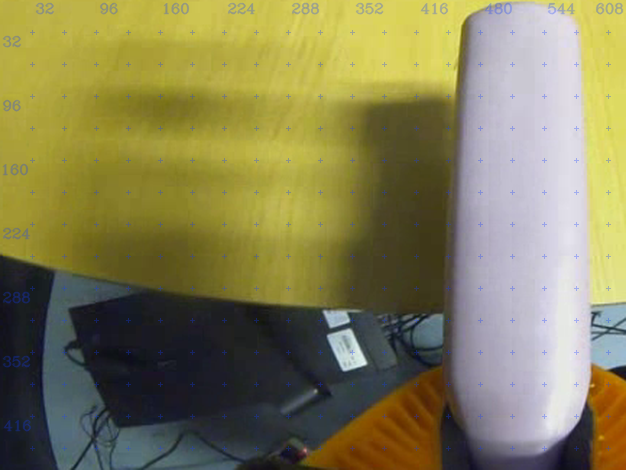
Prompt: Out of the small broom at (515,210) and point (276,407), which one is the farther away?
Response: point (276,407)

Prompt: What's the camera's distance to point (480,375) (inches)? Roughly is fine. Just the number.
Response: 4

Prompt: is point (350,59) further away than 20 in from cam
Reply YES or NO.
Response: NO

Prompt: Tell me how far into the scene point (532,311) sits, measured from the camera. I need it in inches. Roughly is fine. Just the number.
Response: 4

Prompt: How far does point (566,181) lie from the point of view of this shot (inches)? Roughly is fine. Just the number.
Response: 4

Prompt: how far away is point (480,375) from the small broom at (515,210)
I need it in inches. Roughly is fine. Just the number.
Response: 2

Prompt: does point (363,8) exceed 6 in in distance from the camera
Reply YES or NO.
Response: YES

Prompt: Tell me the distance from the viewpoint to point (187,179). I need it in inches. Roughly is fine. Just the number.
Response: 8

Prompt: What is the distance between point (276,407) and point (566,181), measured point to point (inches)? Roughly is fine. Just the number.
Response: 20

